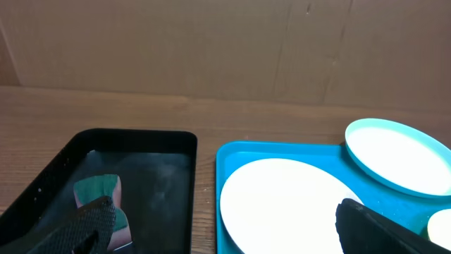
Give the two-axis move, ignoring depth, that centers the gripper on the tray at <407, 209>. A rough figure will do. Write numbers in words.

right: twenty-six centimetres, down: seventeen centimetres

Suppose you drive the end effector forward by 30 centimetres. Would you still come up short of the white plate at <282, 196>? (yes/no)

no

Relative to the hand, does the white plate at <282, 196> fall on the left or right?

right

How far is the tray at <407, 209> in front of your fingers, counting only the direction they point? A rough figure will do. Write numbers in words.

seventeen centimetres

